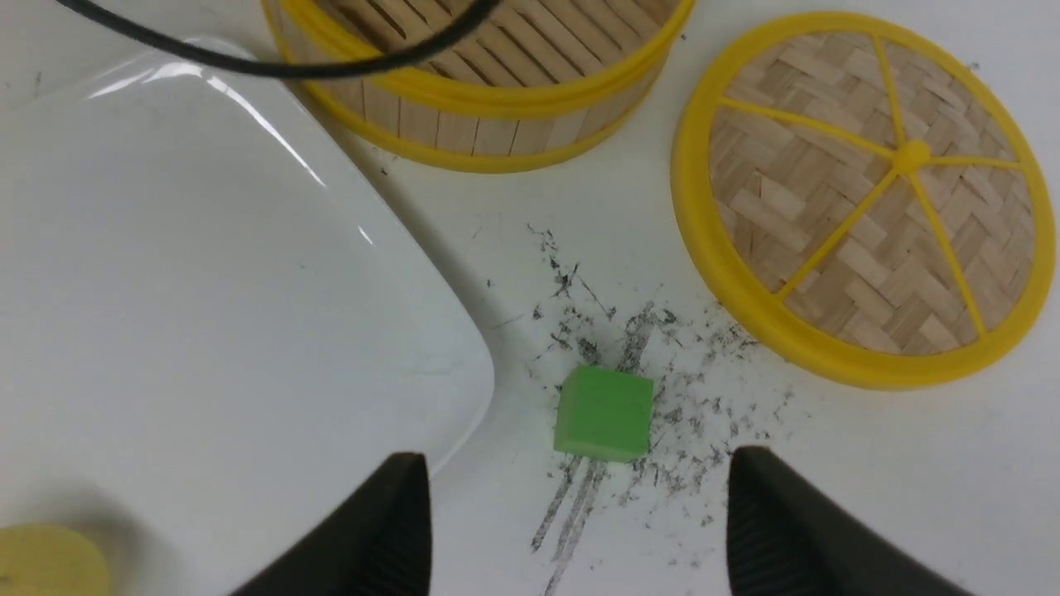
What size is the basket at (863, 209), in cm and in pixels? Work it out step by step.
Real size: about 21.9 cm
Edges: (719, 60), (1009, 350)
Size in pixels = sqrt((1009 - 719)^2 + (350 - 60)^2) = 410 px
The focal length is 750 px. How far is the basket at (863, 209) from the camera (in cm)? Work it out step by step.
Distance from the camera = focal length * real size / size in pixels = 750 * 21.9 / 410 = 40.1 cm
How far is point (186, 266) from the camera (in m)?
0.346
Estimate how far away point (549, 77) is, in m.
0.360
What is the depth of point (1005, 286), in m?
0.404
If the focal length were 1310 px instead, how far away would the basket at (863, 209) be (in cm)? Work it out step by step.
Distance from the camera = focal length * real size / size in pixels = 1310 * 21.9 / 410 = 70.0 cm
